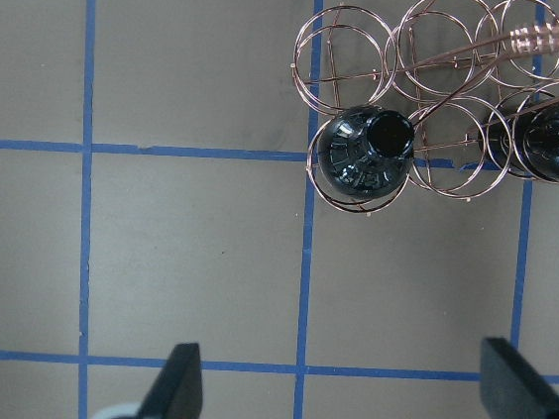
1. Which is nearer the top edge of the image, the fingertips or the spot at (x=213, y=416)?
the fingertips
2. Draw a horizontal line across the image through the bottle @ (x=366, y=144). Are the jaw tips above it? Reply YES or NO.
NO
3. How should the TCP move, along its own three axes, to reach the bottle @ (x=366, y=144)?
2.2 centimetres to the right, 7.0 centimetres up, 9.5 centimetres forward
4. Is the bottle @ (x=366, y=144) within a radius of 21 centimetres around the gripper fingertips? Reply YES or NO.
YES
